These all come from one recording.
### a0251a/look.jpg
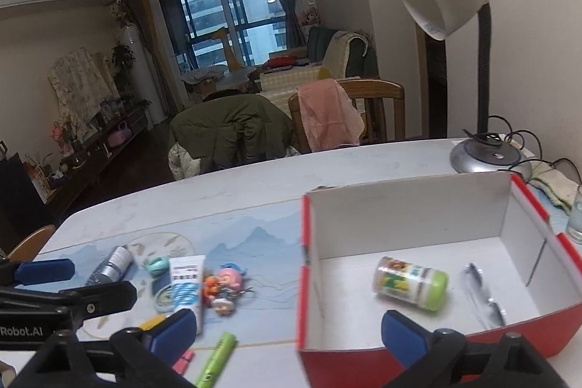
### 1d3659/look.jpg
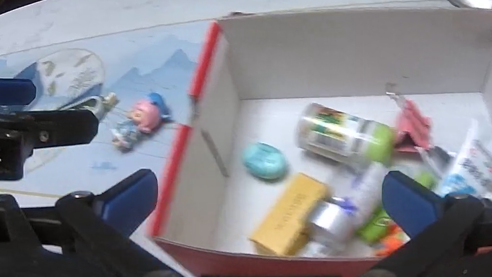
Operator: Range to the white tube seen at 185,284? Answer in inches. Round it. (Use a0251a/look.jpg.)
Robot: 16 inches
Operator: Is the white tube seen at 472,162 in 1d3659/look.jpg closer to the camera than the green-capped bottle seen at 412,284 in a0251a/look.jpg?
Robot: Yes
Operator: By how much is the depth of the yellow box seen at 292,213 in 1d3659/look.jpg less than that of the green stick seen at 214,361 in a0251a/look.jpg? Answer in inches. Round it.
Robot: 2 inches
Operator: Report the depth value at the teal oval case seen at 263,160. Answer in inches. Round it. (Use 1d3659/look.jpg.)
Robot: 13 inches
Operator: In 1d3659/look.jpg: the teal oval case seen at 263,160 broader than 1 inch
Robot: Yes
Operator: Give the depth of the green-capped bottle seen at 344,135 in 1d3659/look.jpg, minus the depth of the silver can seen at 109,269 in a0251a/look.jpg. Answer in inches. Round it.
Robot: -6 inches
